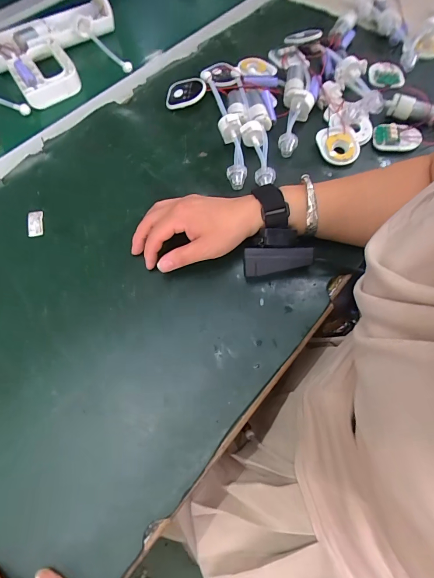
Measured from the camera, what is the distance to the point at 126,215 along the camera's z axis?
40.8 cm

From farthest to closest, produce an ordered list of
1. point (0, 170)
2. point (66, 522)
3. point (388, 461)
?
point (0, 170) > point (66, 522) > point (388, 461)

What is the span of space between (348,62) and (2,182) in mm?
482

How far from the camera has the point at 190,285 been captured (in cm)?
36.3

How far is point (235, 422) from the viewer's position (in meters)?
0.29

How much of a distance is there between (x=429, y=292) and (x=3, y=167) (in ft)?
1.60

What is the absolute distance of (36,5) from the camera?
2.152 ft

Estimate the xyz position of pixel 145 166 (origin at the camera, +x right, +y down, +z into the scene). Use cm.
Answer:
(-9.0, -15.5, 43.3)

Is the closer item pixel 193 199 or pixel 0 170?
pixel 193 199

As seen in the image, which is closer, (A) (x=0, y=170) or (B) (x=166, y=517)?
(B) (x=166, y=517)

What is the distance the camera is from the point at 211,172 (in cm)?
43.7

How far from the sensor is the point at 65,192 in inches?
16.57

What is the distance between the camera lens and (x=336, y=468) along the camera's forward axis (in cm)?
30.5

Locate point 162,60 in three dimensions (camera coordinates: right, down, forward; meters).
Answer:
(-0.085, -0.360, 0.540)

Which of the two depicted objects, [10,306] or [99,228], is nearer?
[10,306]

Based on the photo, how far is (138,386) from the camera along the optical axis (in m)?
0.31

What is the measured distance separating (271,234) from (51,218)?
26.3 centimetres

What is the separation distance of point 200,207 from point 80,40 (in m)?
0.47

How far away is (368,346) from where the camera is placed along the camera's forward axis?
21.6cm

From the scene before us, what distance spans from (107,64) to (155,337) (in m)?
0.48

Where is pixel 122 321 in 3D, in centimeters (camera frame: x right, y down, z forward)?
(-9.6, 3.3, 34.7)

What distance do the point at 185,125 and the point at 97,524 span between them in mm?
470

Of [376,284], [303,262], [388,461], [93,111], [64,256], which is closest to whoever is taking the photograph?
[388,461]
